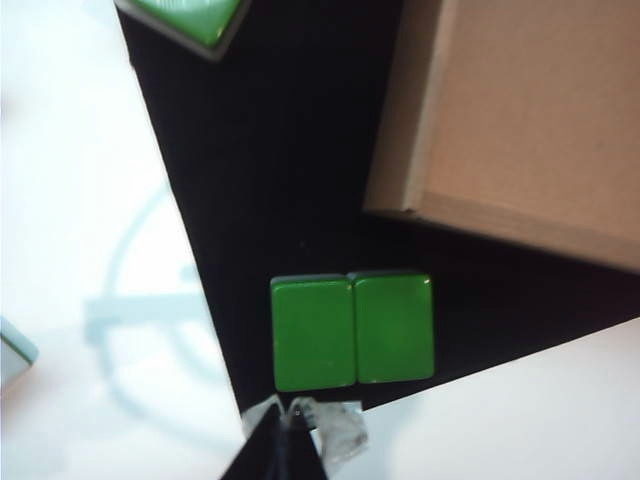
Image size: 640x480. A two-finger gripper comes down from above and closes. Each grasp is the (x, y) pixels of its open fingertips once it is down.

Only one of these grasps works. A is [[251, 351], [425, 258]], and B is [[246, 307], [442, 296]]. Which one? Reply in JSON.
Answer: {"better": "B", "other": "blocked"}

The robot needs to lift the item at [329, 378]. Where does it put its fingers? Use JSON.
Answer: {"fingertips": [[255, 322], [437, 328]]}

